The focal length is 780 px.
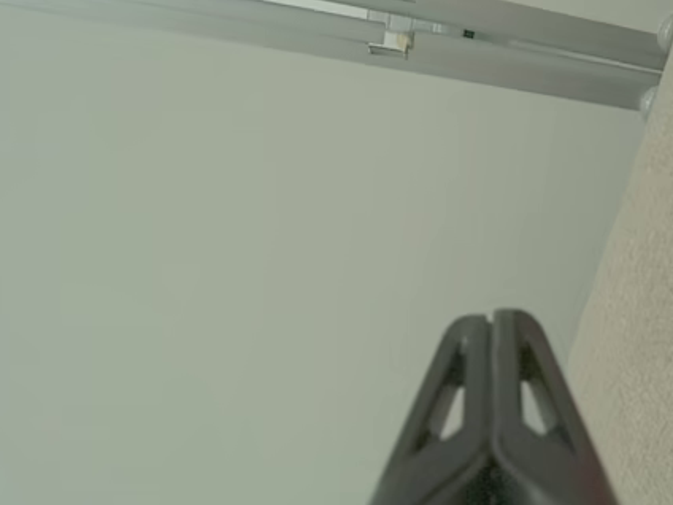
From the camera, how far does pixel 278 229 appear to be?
63.0 centimetres

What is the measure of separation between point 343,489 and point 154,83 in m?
0.41

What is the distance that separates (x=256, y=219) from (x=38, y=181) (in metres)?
0.16

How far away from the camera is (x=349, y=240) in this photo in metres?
0.63

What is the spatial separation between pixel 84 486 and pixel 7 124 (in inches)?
13.12

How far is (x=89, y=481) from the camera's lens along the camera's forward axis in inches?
29.02

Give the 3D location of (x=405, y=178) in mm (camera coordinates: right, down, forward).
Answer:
(55, -57, 609)

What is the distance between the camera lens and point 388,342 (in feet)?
2.21

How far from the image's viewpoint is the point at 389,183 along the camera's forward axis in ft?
2.01

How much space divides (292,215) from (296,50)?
0.419ft

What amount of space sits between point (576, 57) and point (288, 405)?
0.38 m

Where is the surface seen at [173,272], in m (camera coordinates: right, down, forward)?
(-0.125, 0.016, 0.646)

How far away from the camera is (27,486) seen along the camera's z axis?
739 mm

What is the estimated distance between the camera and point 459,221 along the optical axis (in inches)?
24.53

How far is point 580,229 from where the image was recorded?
2.047 ft

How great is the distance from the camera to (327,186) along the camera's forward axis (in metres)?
0.61

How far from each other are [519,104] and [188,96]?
0.797 feet

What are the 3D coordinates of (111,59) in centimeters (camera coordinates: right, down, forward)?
(-15.3, -13.4, 57.8)
